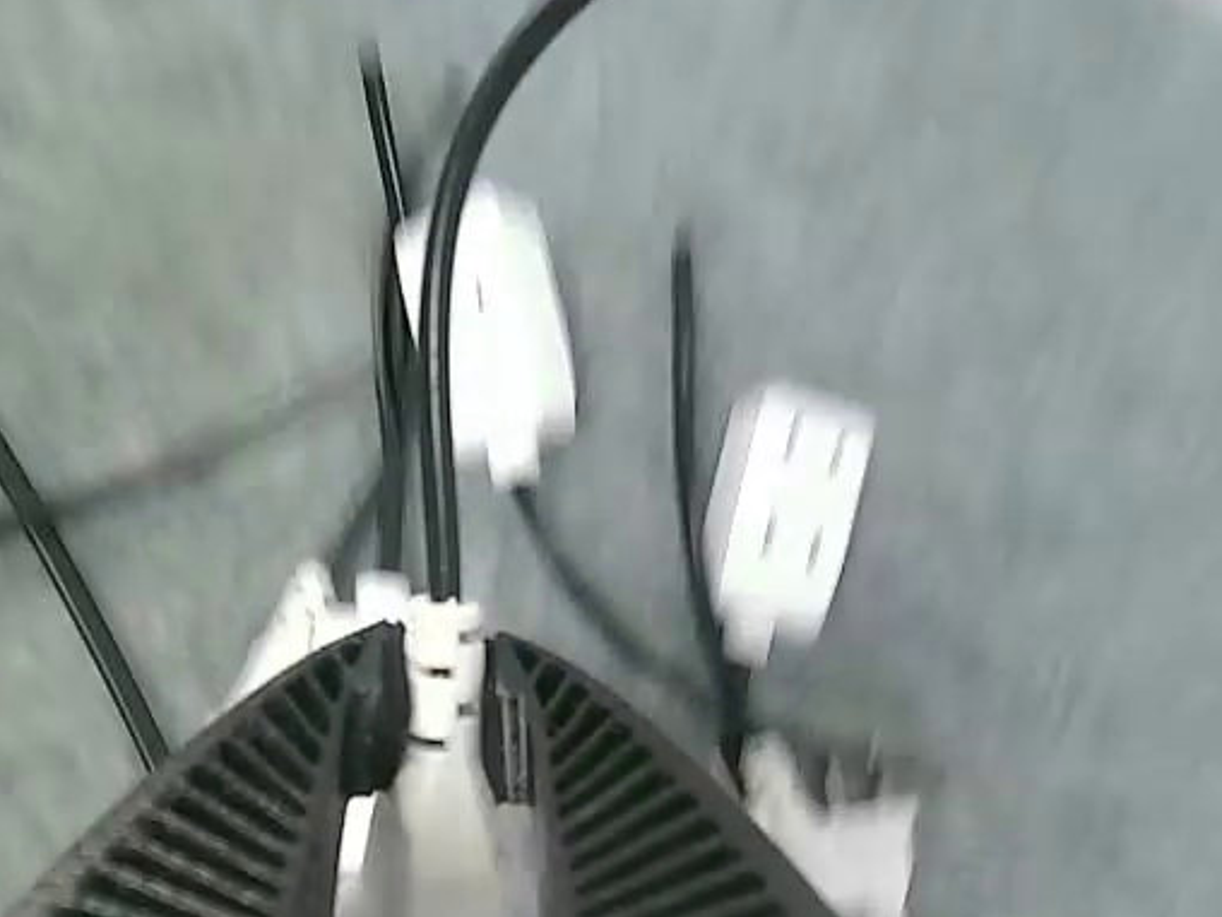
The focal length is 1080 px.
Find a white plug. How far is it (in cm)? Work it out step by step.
Pixel: (782, 504)
Endpoints: (707, 509), (847, 543)
Apparent size = sqrt((847 - 707)^2 + (543 - 509)^2) = 144 px
True size: about 3.3 cm
Depth = focal length * true size / apparent size = 1080 * 3.3 / 144 = 24.8 cm
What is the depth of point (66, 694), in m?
0.22
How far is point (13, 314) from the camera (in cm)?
23.4
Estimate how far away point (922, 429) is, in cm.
28.6
